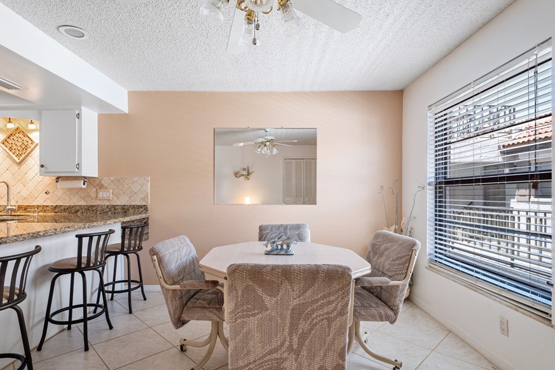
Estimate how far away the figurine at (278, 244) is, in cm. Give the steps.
Endpoints: (265, 243), (295, 243)
Physical span ≈ 22.3 cm
Apparent span = 295 - 265 = 30 px
Focal length ≈ 300 px
Depth = focal length · physical span / apparent span = 300 · 22.3 / 30 = 223.0 cm
